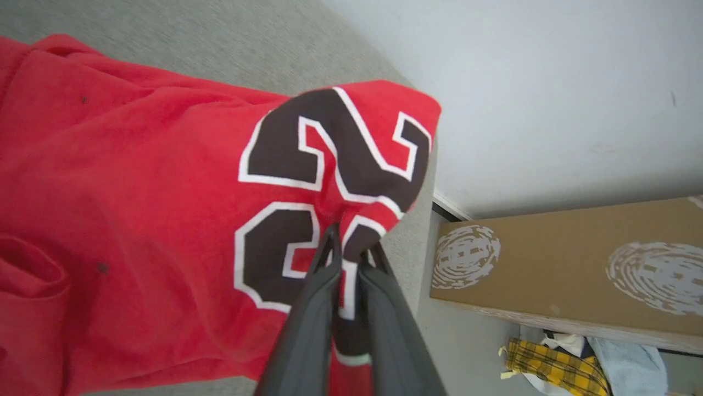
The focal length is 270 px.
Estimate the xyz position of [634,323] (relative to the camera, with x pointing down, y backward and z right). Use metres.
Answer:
(0.223, -0.454, 0.505)

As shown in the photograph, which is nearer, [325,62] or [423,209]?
[325,62]

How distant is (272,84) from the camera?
8.72 inches

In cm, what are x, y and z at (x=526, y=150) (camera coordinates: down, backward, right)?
(-9.9, -56.6, 37.2)

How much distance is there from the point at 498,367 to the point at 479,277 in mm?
571

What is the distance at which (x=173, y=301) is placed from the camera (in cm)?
12.7

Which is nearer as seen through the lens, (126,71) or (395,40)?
(126,71)

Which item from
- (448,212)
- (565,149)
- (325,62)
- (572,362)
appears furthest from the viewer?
(572,362)

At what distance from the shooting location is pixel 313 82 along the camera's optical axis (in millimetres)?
253

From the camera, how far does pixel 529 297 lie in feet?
2.016

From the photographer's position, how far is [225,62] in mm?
200

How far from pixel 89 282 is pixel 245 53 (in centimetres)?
18.2

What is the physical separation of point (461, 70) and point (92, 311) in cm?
51.2

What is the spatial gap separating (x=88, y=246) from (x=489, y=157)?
0.675 meters

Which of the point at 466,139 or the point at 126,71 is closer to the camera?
the point at 126,71

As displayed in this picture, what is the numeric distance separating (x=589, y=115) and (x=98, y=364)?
25.86 inches

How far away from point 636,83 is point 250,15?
1.722 feet

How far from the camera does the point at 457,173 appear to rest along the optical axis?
71.5cm

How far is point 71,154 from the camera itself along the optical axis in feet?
0.396

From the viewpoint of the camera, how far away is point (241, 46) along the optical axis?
0.211 m

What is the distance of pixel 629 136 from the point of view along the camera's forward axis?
0.460 metres

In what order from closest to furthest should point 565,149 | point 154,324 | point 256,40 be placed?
point 154,324 → point 256,40 → point 565,149

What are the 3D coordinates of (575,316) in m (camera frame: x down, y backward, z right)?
(0.239, -0.530, 0.454)
